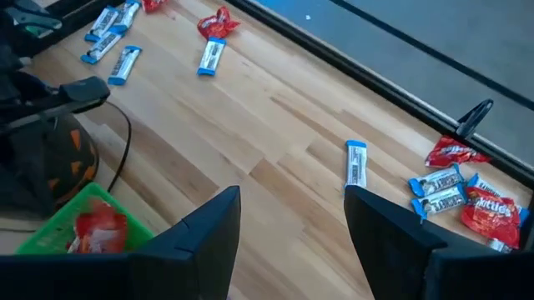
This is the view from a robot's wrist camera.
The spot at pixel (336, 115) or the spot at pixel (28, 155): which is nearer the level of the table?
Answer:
It's the spot at pixel (336, 115).
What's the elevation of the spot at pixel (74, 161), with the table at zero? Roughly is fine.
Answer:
It's 3 inches up.
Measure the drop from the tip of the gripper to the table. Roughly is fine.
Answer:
The drop is 12 inches.
